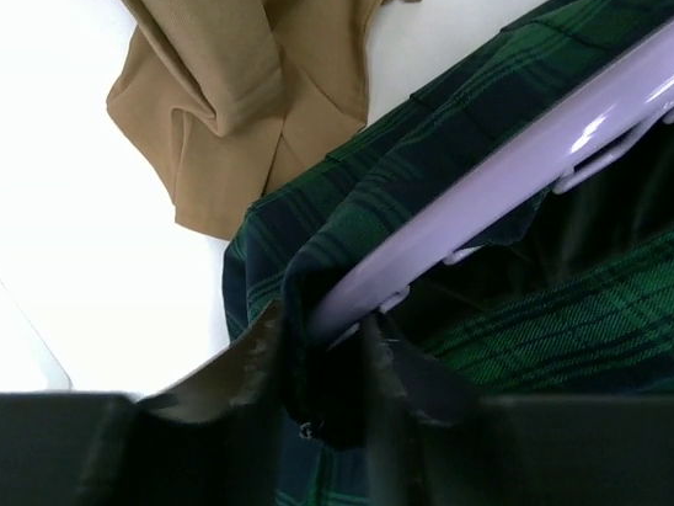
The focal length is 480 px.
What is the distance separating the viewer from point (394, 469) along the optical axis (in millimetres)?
74

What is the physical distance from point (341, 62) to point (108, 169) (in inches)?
7.26

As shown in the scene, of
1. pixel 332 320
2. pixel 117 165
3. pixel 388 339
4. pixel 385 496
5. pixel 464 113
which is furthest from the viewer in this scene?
pixel 117 165

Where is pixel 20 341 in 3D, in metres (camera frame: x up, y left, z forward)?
(-0.068, 0.244, 0.362)

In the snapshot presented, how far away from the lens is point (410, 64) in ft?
0.91

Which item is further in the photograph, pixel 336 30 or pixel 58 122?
pixel 58 122

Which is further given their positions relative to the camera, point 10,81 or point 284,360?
point 10,81

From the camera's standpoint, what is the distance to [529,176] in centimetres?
10.6

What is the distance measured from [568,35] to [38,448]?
19.4 centimetres

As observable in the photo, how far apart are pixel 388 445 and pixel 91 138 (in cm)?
34.1

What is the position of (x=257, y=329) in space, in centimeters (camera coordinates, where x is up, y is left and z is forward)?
(-1.8, 2.0, 11.6)

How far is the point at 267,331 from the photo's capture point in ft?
0.37

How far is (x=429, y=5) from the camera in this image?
271 millimetres

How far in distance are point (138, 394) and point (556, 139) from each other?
0.33m

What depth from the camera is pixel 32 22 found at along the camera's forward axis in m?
0.35

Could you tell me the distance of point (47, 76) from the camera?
13.75 inches

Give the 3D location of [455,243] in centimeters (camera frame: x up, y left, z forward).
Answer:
(0.3, -2.8, 11.5)

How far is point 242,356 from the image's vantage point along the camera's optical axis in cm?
9.8

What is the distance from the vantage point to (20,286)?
36.7 cm

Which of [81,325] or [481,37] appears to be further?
[81,325]

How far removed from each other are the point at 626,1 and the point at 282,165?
185 millimetres

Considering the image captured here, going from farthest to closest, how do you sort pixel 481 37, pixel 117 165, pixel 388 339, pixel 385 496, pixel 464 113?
pixel 117 165 → pixel 481 37 → pixel 464 113 → pixel 388 339 → pixel 385 496

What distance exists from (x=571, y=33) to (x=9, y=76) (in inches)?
15.26
